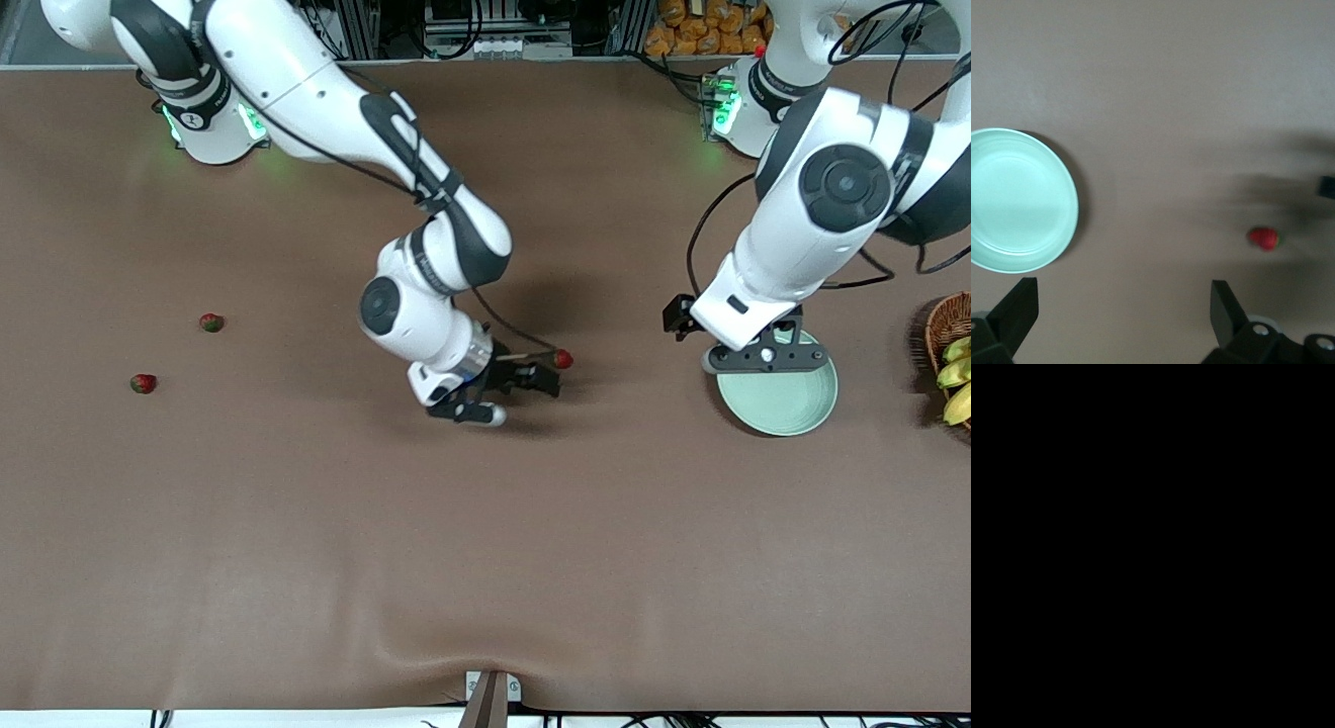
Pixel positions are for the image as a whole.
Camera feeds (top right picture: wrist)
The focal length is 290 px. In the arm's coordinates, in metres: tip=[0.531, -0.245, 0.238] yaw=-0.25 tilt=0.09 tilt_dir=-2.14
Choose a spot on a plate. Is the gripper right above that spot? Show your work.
Plate: at (1003, 199)
Going straight down, the gripper lands at: (1140, 199)
Error right in the picture ≈ -0.192 m
Error up in the picture ≈ 0.003 m
Picture right, in the arm's axes = (cos(yaw), sin(yaw)) = (cos(-0.25), sin(-0.25)) = (0.969, -0.247)
Picture up, in the arm's axes = (-sin(yaw), cos(yaw)) = (0.247, 0.969)
Move = error right * picture right + error up * picture up = -0.192 * (0.969, -0.247) + 0.003 * (0.247, 0.969) = (-0.185, 0.050) m
Target = tip + move = (0.531, -0.245) + (-0.185, 0.050) = (0.346, -0.195) m
Length of the move = sqrt((-0.185)^2 + 0.050^2) = 0.192 m
Lined up (within 0.02 m)? 0.192 >= 0.02, so no
